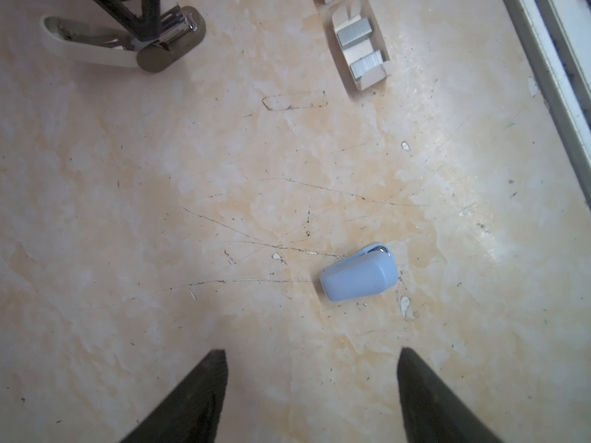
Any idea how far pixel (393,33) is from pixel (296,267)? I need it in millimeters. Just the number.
201
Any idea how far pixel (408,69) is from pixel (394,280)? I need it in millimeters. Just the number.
159
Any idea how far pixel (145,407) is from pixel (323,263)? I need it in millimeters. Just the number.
233
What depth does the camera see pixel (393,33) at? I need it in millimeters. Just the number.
197
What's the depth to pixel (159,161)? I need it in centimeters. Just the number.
24.8
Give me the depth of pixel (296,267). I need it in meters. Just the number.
0.227
